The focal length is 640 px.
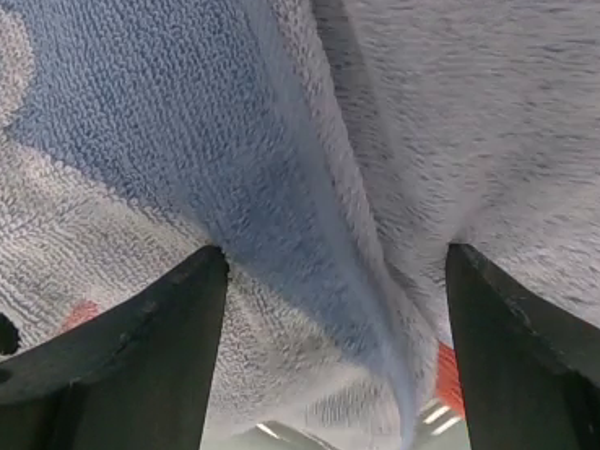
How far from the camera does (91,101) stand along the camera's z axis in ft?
0.444

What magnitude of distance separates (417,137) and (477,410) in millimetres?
60

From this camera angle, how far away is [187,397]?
120 mm

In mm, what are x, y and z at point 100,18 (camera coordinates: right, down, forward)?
(-40, -42, 128)

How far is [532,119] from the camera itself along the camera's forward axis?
13.5 centimetres

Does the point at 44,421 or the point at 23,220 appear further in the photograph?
the point at 23,220

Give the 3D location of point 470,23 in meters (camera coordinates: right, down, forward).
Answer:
(0.035, -0.041, 0.126)

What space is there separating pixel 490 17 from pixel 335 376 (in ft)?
0.314

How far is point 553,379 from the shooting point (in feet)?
0.255

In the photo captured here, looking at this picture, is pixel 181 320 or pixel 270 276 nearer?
pixel 181 320

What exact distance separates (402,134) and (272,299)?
0.050 meters

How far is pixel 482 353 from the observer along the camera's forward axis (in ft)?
0.384

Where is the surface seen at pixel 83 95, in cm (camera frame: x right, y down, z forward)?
(-4.5, -2.8, 13.5)

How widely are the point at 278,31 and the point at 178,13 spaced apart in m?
0.020

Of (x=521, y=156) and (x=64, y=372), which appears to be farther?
(x=521, y=156)

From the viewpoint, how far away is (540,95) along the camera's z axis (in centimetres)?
13.1

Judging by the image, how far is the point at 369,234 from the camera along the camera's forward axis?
0.497ft

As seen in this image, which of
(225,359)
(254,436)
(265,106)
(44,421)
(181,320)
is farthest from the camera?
(254,436)

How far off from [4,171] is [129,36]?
0.043 metres

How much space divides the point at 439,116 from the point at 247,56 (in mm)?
44

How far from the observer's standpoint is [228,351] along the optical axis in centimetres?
16.3

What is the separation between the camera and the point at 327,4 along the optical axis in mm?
133

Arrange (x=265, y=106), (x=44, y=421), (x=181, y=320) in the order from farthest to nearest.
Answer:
(x=265, y=106), (x=181, y=320), (x=44, y=421)
